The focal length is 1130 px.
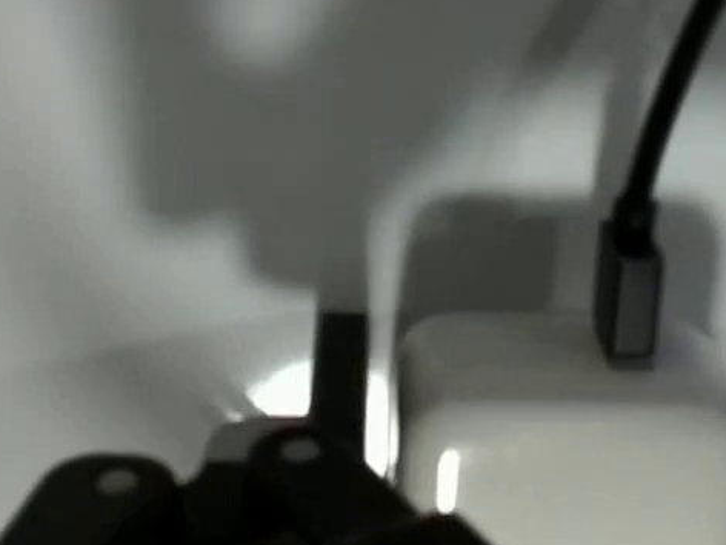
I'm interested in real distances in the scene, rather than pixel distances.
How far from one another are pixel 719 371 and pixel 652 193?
24 millimetres

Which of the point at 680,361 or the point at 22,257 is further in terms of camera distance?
the point at 22,257

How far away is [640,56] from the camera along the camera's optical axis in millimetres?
151

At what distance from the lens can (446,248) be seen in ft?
0.532

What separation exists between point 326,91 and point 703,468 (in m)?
0.069

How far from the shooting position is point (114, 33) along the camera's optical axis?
0.497ft

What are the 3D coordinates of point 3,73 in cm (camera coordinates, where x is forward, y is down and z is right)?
(15.4, -2.7, -4.8)

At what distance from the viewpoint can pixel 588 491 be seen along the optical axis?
13.5 cm

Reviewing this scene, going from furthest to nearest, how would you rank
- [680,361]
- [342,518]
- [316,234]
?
[316,234]
[680,361]
[342,518]

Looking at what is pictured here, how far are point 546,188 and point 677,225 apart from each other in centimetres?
2.0

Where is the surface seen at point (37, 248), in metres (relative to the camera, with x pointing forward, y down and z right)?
(0.164, -0.003, -0.047)

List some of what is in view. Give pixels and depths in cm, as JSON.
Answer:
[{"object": "charger block", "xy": [574, 478], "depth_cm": 13.4}]

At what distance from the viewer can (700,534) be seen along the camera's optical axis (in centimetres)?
13.6

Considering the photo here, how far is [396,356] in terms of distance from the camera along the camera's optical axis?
16.9 centimetres

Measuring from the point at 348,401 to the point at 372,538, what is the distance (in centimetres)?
3.9

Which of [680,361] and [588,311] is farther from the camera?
[588,311]

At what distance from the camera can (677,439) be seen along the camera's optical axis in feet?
0.432

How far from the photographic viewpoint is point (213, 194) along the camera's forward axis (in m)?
0.160
